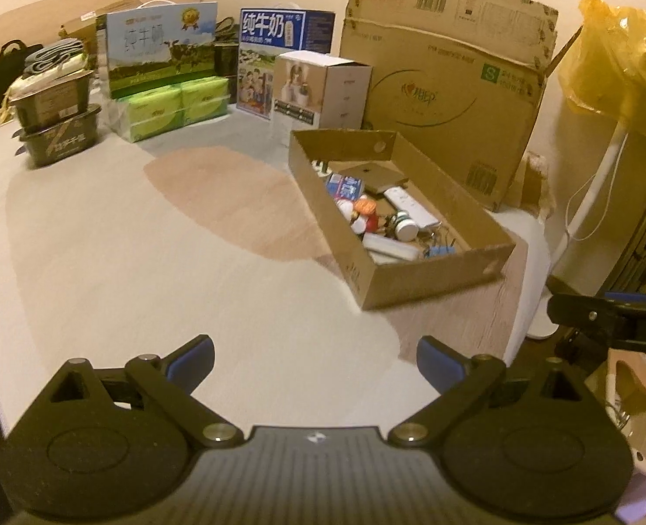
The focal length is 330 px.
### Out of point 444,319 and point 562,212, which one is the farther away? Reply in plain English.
My answer is point 562,212.

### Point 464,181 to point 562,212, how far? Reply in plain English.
~683 millimeters

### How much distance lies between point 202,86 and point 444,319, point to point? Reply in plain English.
Roughly 670 millimeters in a straight line.

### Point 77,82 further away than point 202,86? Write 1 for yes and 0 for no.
0

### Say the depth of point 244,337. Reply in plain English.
Approximately 292 millimeters.

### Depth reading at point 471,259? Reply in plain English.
Roughly 341 millimeters from the viewpoint.

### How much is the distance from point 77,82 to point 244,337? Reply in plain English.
Just about 622 millimeters.

